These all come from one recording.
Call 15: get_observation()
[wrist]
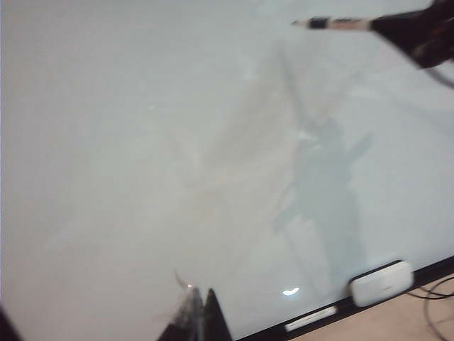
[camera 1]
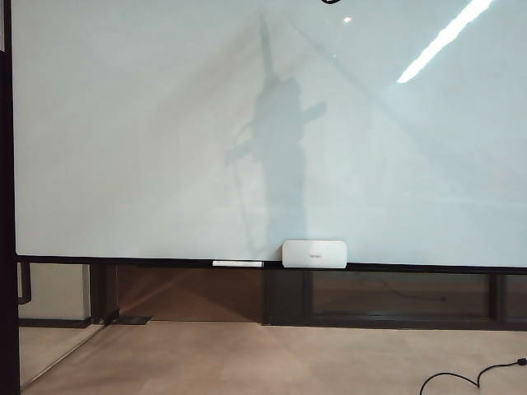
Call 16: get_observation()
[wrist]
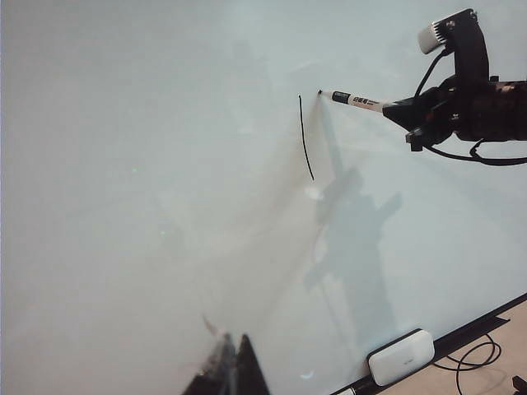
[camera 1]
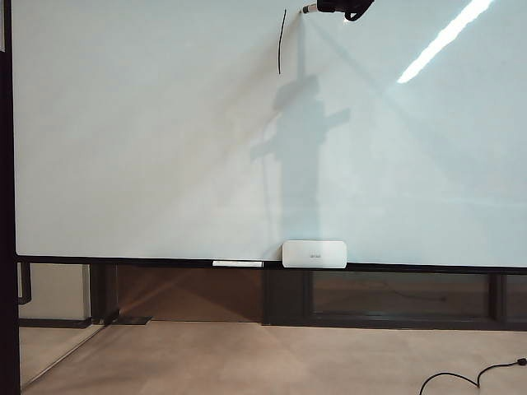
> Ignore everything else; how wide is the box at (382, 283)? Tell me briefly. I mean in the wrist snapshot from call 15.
Measured across, the box at (382, 283) comes to 6.5 centimetres.
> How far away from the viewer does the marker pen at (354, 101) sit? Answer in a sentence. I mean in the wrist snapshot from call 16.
Judging by eye, the marker pen at (354, 101) is 54.0 centimetres from the camera.
